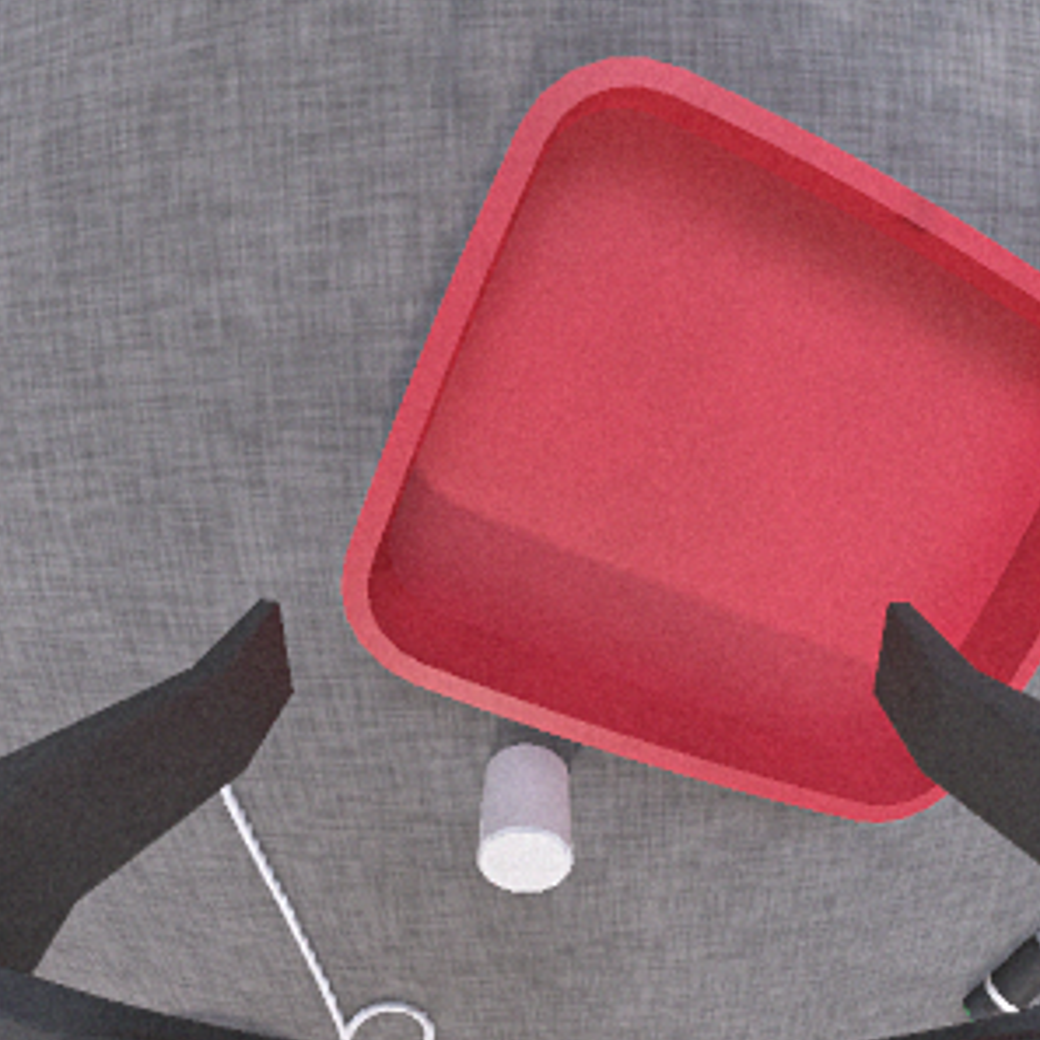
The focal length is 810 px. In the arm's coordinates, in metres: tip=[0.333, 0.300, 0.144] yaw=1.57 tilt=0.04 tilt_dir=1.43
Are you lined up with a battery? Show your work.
Battery: at (1020, 978)
Where the gripper would land: (569, 495)
Offset right in the picture ≈ 0.201 m
Offset up in the picture ≈ -0.231 m
Picture right, in the arm's axes = (cos(yaw), sin(yaw)) = (cos(1.57), sin(1.57)) = (0.001, 1.000)
Picture up, in the arm's axes = (-sin(yaw), cos(yaw)) = (-1.000, 0.001)
Move = offset right * picture right + offset up * picture up = 0.201 * (0.001, 1.000) + (-0.231) * (-1.000, 0.001) = (0.231, 0.201) m
Target = tip + move = (0.333, 0.300) + (0.231, 0.201) = (0.564, 0.501) m
Distance to move = sqrt(0.231^2 + 0.201^2) = 0.306 m
Lined up (within 0.02 m)? 0.306 >= 0.02, so no
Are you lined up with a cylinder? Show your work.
Cylinder: at (527, 821)
Where the gripper would land: (569, 495)
Offset right in the picture ≈ -0.013 m
Offset up in the picture ≈ -0.084 m
Picture right, in the arm's axes = (cos(yaw), sin(yaw)) = (cos(1.57), sin(1.57)) = (0.001, 1.000)
Picture up, in the arm's axes = (-sin(yaw), cos(yaw)) = (-1.000, 0.001)
Move = offset right * picture right + offset up * picture up = -0.013 * (0.001, 1.000) + (-0.084) * (-1.000, 0.001) = (0.084, -0.013) m
Target = tip + move = (0.333, 0.300) + (0.084, -0.013) = (0.417, 0.287) m
Distance to move = sqrt(0.084^2 + (-0.013)^2) = 0.085 m
Lined up (within 0.02 m)? 0.085 >= 0.02, so no
